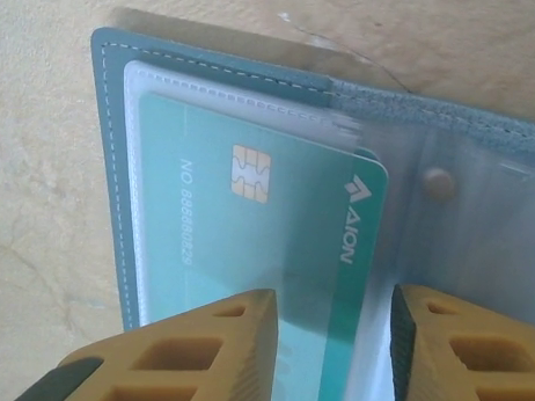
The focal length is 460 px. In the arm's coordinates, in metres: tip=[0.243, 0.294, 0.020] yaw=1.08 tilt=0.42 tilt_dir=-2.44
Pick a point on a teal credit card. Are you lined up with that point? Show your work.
Teal credit card: pixel (256, 204)
Spot straight below the gripper: (337, 307)
Gap right in the image ≈ -0.018 m
Gap up in the image ≈ 0.020 m
Image right, in the arm's axes = (cos(yaw), sin(yaw)) = (cos(1.08), sin(1.08)) = (0.471, 0.882)
Image up, in the arm's axes = (-sin(yaw), cos(yaw)) = (-0.882, 0.471)
Move = gap right * image right + gap up * image up = -0.018 * (0.471, 0.882) + 0.020 * (-0.882, 0.471) = (-0.026, -0.006) m
Target = tip + move = (0.243, 0.294) + (-0.026, -0.006) = (0.217, 0.288) m
Distance to move = sqrt((-0.026)^2 + (-0.006)^2) = 0.027 m
Lined up (within 0.02 m)? 0.027 >= 0.02, so no
